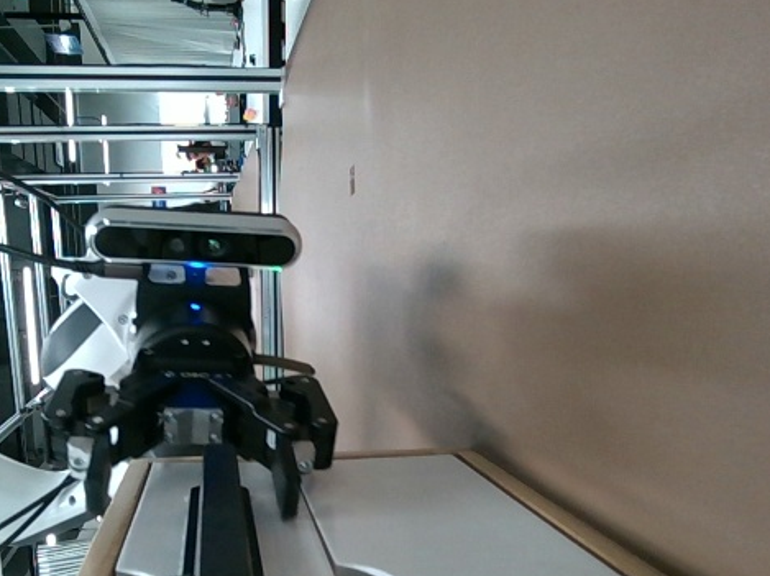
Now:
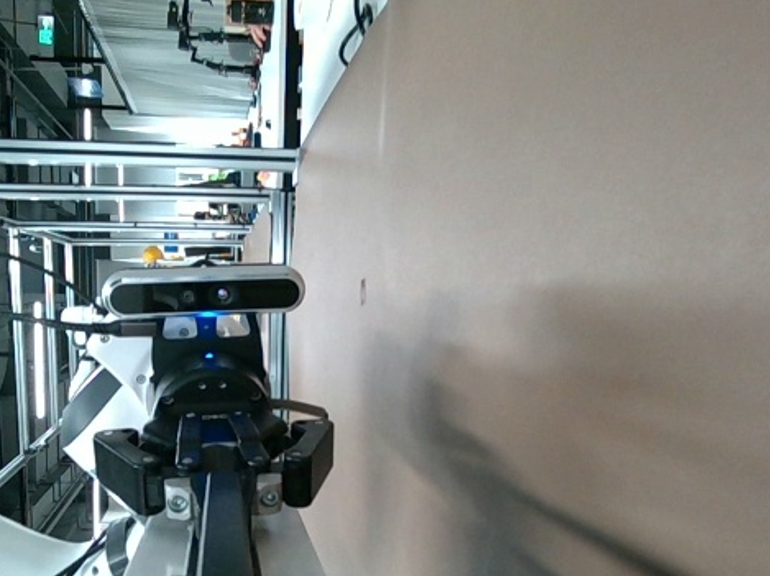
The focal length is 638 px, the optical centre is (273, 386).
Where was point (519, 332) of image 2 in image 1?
[508, 134]
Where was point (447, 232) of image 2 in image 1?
[433, 71]
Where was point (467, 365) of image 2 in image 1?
[456, 198]
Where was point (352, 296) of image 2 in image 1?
[340, 191]
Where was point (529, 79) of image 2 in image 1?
out of view
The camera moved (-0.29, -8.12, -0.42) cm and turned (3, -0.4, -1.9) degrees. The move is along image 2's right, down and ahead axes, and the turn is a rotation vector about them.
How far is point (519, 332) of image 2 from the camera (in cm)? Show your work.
In image 1: (508, 134)
Lens distortion: small
Corrected for the turn = (508, 134) rotated by (-3, 0.4, 1.9) degrees = (516, 179)
Parallax in y = 179 - 332 = -153 px
Pixels from centre = 179 - 386 = -207 px
Depth = (focal length × move down - pixels from centre × move ahead) / parallax = (638 × (-8.12) - (-207) × (-0.42)) / (-153) = (-5180.56 - 86.94) / (-153) = -5267.5 / (-153) = 34.4 cm
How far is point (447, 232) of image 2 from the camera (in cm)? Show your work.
In image 1: (433, 71)
Lens distortion: small
Corrected for the turn = (433, 71) rotated by (-3, 0.4, 1.9) degrees = (443, 116)
Parallax in y = 116 - 232 = -116 px
Pixels from centre = 116 - 386 = -270 px
Depth = (focal length × move down - pixels from centre × move ahead) / parallax = (638 × (-8.12) - (-270) × (-0.42)) / (-116) = (-5180.56 - 113.4) / (-116) = -5293.96 / (-116) = 45.6 cm
